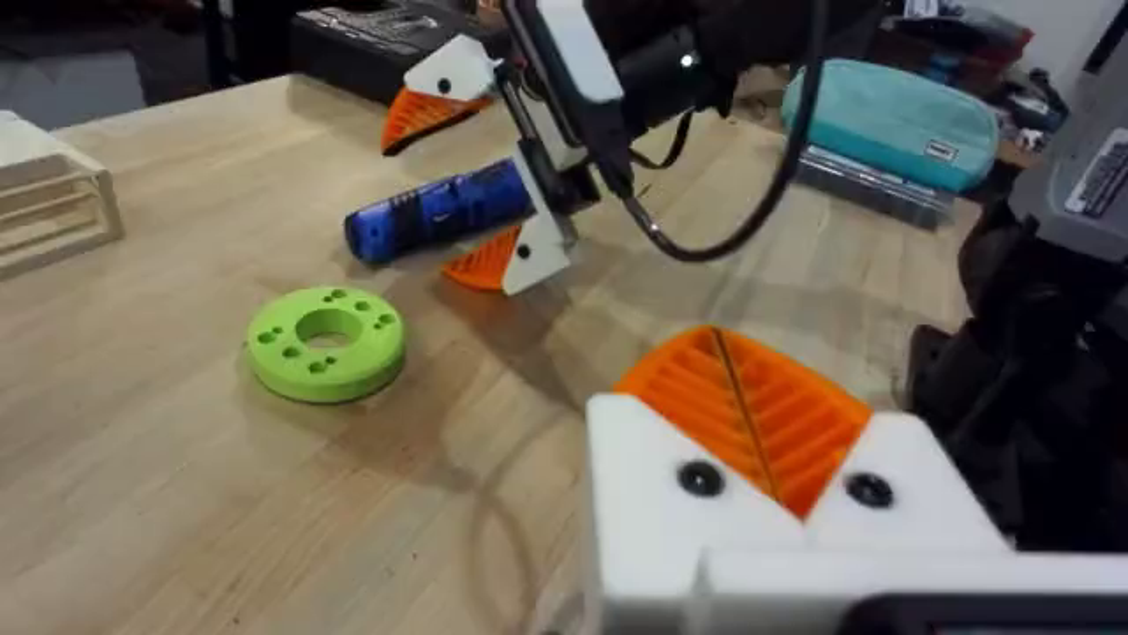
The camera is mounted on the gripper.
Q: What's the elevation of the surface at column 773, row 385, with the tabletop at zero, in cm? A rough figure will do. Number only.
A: 19
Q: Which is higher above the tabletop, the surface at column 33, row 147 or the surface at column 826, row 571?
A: surface at column 826, row 571
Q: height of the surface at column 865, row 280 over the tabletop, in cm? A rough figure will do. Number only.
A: 0
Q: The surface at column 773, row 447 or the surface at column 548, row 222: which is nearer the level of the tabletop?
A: surface at column 548, row 222
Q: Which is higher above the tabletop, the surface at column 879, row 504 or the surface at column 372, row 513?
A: surface at column 879, row 504
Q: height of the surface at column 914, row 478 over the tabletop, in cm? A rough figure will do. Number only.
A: 20
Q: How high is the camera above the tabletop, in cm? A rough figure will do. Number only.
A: 28
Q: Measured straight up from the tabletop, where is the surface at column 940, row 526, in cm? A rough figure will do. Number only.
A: 20
